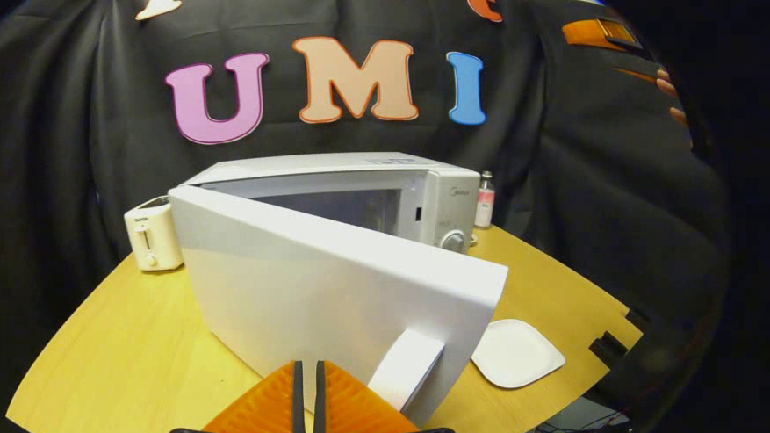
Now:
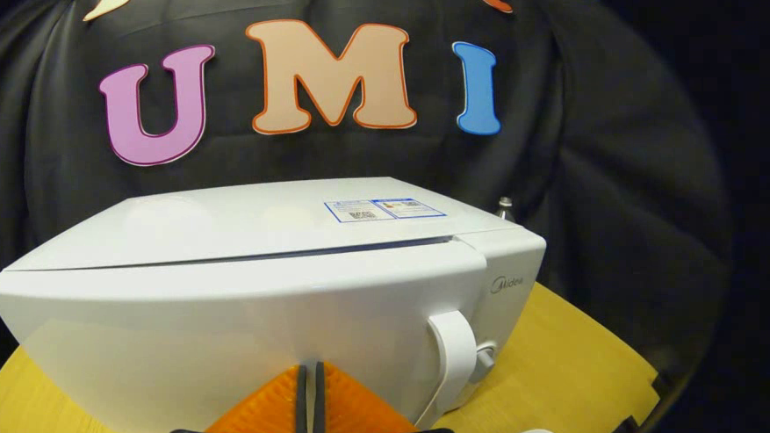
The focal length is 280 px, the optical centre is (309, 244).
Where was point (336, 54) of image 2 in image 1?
[359, 65]
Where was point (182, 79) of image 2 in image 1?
[242, 79]
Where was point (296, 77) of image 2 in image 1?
[330, 82]
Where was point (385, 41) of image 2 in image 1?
[395, 54]
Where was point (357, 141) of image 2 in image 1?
[374, 129]
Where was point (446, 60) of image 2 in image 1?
[441, 66]
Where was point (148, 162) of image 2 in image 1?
[213, 141]
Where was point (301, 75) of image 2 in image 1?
[334, 81]
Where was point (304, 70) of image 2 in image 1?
[336, 77]
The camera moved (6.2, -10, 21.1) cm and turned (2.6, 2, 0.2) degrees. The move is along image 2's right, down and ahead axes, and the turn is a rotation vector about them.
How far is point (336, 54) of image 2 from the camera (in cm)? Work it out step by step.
Same point in image 1: (359, 65)
Lens distortion: too large to triangulate
Estimated depth ≈ 47.2 cm
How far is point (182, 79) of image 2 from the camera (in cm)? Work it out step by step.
Same point in image 1: (242, 79)
Lens distortion: too large to triangulate
Estimated depth ≈ 47.9 cm
